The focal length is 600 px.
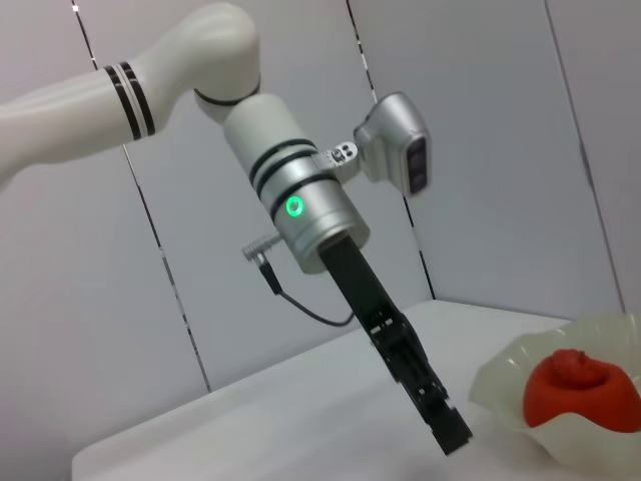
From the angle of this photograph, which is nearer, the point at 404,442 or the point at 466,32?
the point at 404,442

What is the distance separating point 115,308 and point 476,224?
52.3 centimetres

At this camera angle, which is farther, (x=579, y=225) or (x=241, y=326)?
(x=241, y=326)

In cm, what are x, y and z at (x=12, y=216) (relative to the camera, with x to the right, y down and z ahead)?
(-41.5, -3.3, 80.8)

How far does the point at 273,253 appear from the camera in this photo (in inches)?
37.20

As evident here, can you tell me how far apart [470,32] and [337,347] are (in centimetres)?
48.7

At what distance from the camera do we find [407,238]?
1.03 m

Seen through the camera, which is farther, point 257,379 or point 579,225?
point 257,379

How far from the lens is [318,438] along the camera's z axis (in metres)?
0.64

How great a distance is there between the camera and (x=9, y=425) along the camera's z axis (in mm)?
811

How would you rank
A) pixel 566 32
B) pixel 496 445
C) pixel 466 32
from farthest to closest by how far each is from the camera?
pixel 466 32 > pixel 566 32 > pixel 496 445

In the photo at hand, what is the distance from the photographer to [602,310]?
2.278 feet

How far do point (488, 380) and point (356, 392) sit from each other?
0.24 meters

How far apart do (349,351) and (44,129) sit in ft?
1.86

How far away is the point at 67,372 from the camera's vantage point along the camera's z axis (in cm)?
83.8

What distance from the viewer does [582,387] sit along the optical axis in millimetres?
472

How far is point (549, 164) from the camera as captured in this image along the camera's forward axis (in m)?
0.69

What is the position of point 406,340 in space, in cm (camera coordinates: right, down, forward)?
(5.3, 6.6, 40.8)

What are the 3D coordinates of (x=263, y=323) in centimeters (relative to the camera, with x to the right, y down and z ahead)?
(-9.9, 12.7, 94.5)

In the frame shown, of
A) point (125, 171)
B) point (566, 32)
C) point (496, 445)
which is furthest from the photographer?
point (125, 171)

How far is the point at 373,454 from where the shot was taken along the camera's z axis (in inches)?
22.63

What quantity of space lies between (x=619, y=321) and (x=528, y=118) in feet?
0.84

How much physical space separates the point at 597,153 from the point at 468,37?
22.4 centimetres
